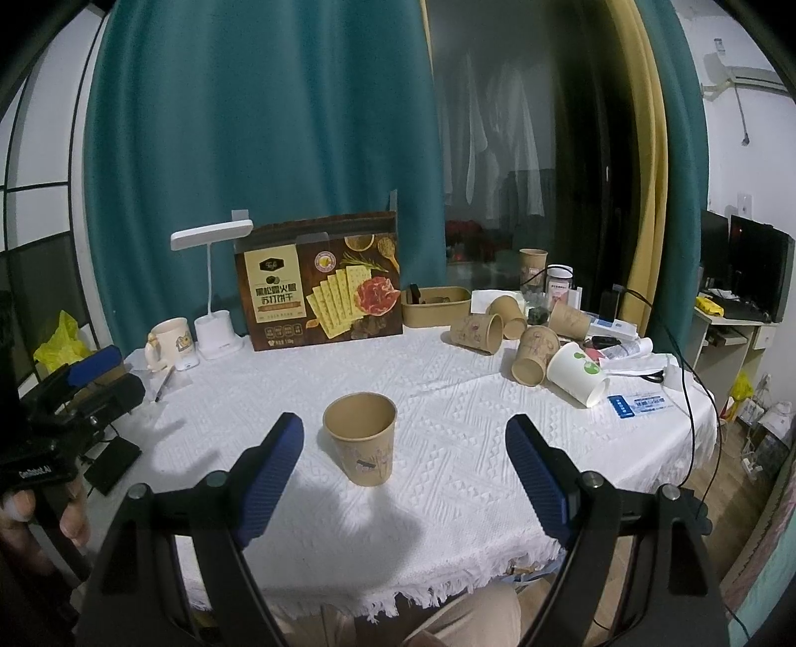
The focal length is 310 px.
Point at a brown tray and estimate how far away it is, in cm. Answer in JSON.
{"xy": [418, 315], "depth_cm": 67.4}
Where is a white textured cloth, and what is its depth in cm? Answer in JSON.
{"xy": [451, 515], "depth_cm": 26.4}
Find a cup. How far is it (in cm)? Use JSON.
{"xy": [360, 421], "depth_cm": 32.6}
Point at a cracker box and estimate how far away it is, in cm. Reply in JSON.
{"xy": [322, 279], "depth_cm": 58.3}
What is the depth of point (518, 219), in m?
1.385
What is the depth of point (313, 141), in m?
0.566
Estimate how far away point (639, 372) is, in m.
0.419
